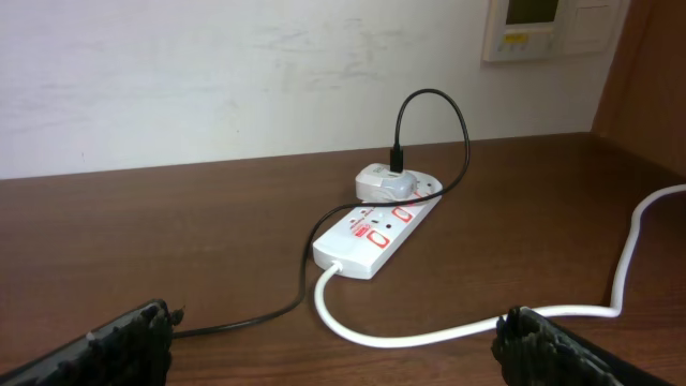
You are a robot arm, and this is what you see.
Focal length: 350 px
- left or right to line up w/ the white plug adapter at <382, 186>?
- Right
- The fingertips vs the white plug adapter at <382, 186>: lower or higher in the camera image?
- Lower
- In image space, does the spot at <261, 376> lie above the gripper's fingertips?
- No
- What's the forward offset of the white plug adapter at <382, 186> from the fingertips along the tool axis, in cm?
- 29.0 cm
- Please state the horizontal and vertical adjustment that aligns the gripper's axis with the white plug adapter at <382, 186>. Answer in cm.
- Right 4.5 cm; down 8.6 cm
